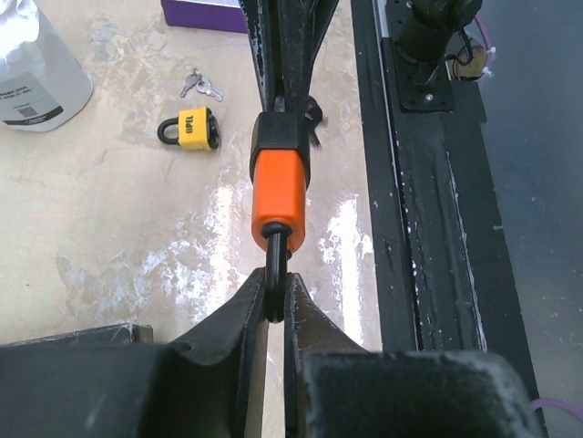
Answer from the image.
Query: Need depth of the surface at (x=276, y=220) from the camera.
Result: The estimated depth of the surface at (x=276, y=220) from the camera is 11.7 cm.
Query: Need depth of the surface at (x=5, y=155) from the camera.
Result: The estimated depth of the surface at (x=5, y=155) from the camera is 40.4 cm.
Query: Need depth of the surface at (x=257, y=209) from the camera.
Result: The estimated depth of the surface at (x=257, y=209) from the camera is 11.9 cm.
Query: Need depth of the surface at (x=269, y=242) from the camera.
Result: The estimated depth of the surface at (x=269, y=242) from the camera is 12.1 cm.
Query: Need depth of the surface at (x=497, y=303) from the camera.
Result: The estimated depth of the surface at (x=497, y=303) from the camera is 37.3 cm.
